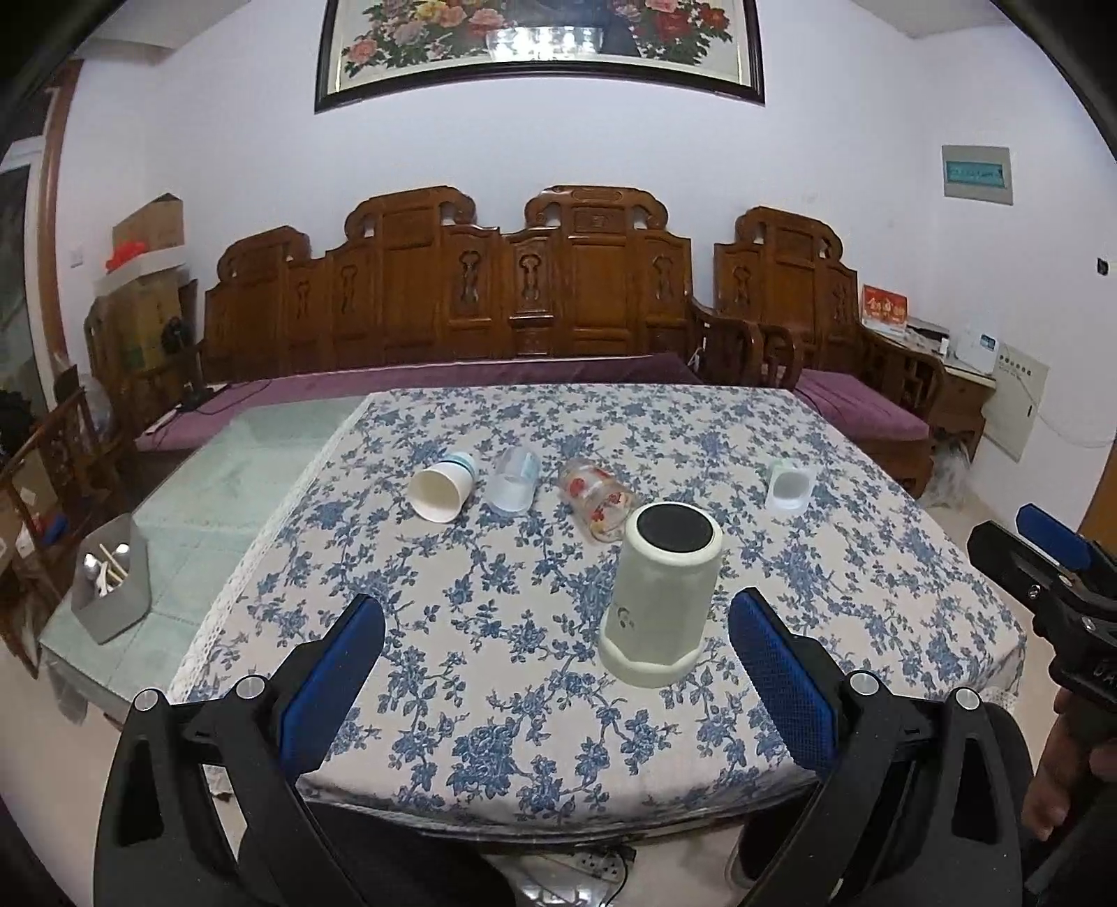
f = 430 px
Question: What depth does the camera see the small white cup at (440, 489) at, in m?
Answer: 0.487 metres or so.

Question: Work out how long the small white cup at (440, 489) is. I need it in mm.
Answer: Probably 99 millimetres.

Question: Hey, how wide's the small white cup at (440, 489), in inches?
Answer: Close to 2.5 inches.

